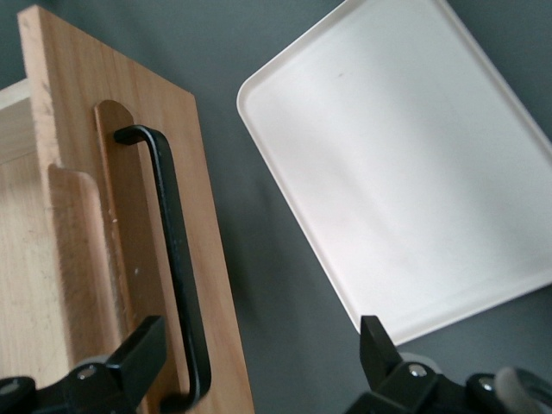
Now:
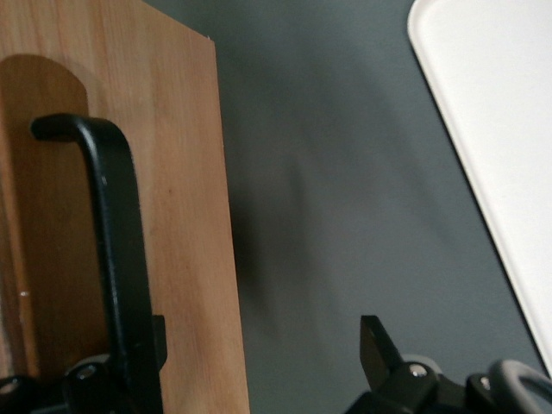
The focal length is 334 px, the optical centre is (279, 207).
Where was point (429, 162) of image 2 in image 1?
[260, 192]
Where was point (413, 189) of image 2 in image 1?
[254, 212]
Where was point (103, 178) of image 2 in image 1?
moved
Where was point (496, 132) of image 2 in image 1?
[293, 168]
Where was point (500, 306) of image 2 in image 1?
[318, 283]
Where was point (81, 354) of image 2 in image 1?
moved
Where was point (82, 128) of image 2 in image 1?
moved
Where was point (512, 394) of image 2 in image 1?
on the gripper
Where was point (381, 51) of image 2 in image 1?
[222, 124]
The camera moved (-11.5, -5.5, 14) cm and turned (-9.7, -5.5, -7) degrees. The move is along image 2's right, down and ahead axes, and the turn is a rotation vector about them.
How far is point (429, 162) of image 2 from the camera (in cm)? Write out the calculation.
Match in image 1: (260, 192)
Lens distortion: small
Corrected for the turn = (260, 192) rotated by (9.7, 5.5, 7) degrees = (298, 134)
Shift in x = 298 − 429 = -131 px
Pixels from centre = 298 − 279 = 19 px
Depth = (focal length × move right − pixels from centre × move ahead) / shift = (334 × (-11.5) − 19 × 14) / (-131) = (-3841 − 266) / (-131) = -4107 / (-131) = 31.4 cm
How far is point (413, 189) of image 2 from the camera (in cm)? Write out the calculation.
Match in image 1: (254, 212)
Lens distortion: small
Corrected for the turn = (254, 212) rotated by (9.7, 5.5, 7) degrees = (289, 154)
Shift in x = 289 − 413 = -124 px
Pixels from centre = 289 − 279 = 10 px
Depth = (focal length × move right − pixels from centre × move ahead) / shift = (334 × (-11.5) − 10 × 14) / (-124) = (-3841 − 140) / (-124) = -3981 / (-124) = 32.1 cm
